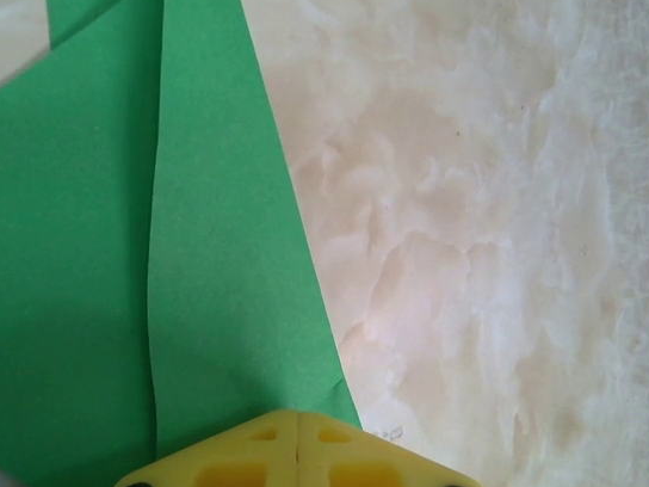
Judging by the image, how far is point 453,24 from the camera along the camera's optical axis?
0.494ft

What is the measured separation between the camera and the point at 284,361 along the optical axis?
0.307 ft

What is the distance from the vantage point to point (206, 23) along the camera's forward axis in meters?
0.087

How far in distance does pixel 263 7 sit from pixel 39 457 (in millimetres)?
92

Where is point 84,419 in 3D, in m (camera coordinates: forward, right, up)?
(0.068, -0.037, -0.027)

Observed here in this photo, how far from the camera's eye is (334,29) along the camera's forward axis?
0.114m

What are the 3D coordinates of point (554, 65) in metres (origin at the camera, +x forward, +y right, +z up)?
(0.203, 0.095, 0.074)

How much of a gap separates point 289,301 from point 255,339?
0.036ft

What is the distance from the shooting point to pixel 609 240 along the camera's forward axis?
0.240 m

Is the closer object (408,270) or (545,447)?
(408,270)

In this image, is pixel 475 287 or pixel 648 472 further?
pixel 648 472

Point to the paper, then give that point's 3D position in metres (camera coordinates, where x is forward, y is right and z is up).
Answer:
(63,248), at (0.067, -0.039, -0.001)

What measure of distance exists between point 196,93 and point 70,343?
47 mm

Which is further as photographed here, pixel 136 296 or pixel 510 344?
pixel 510 344

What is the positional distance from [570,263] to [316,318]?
149 mm

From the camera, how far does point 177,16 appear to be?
3.26 inches

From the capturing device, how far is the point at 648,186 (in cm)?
29.1

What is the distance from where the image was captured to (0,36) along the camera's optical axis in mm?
66
